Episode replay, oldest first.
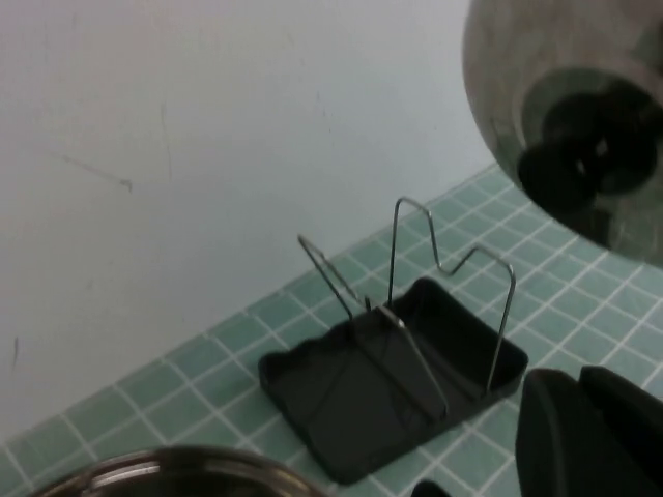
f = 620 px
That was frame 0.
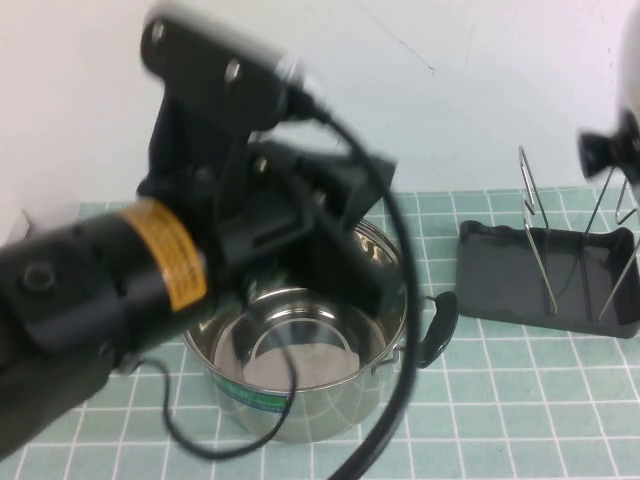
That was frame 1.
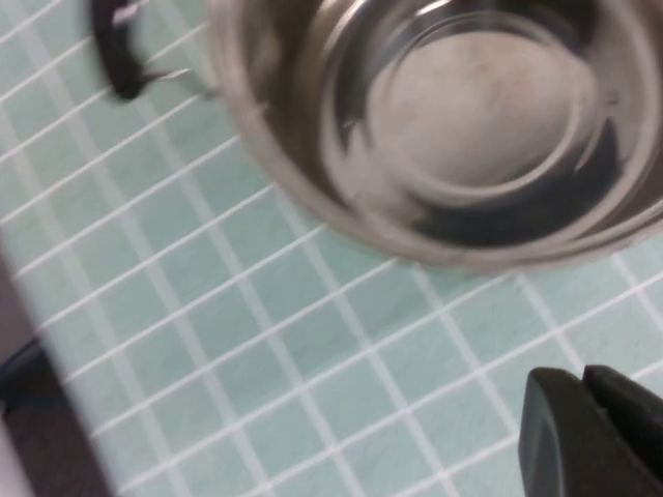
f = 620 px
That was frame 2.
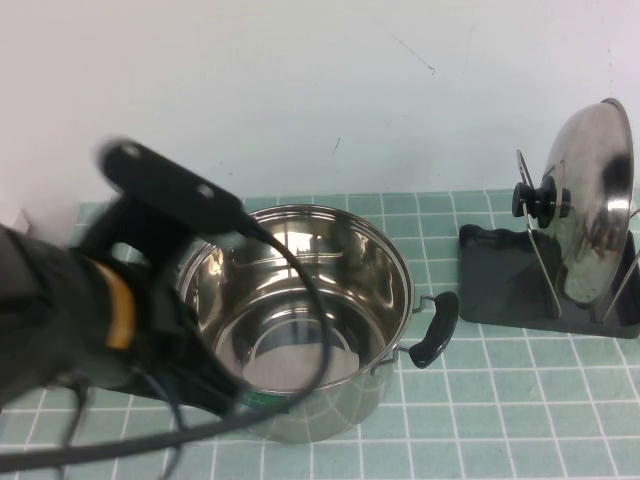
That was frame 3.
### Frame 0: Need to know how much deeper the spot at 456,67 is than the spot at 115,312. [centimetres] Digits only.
19.8

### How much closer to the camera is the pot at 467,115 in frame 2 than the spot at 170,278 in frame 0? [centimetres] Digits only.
18.4

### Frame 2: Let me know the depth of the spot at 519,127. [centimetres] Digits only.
36.8

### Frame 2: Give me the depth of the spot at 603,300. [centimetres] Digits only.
35.0

